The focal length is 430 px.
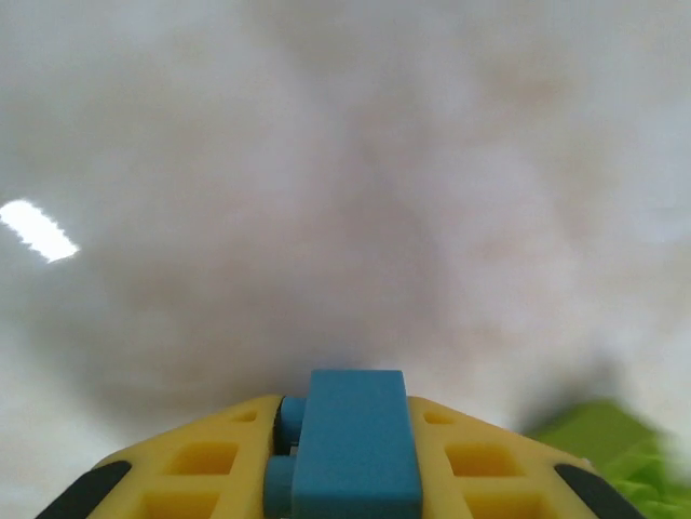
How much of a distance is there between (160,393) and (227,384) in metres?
0.015

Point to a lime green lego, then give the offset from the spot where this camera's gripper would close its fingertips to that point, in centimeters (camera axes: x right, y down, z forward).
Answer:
[615,444], offset (7.1, 1.3, 1.5)

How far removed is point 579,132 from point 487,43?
0.109 feet

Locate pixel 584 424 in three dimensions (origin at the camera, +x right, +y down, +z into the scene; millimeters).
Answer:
(68, 45, 117)

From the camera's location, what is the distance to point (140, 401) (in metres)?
0.094

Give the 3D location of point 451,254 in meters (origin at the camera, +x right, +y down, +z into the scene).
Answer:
(0.028, -0.002, 0.104)

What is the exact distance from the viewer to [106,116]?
0.259 feet

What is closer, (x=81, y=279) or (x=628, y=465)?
(x=81, y=279)

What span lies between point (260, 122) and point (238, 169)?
0.034 feet

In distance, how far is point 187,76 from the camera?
0.081m

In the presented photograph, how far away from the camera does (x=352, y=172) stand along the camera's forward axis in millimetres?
93

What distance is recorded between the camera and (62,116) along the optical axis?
0.254 feet

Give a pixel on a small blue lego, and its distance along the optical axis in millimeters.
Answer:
[354,449], 69 millimeters

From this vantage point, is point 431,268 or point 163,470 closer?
point 163,470

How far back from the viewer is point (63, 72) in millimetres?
76

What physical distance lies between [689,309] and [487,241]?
0.253ft

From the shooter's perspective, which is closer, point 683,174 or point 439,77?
point 439,77

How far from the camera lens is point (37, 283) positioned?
8.3 centimetres

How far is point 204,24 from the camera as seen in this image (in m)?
0.079
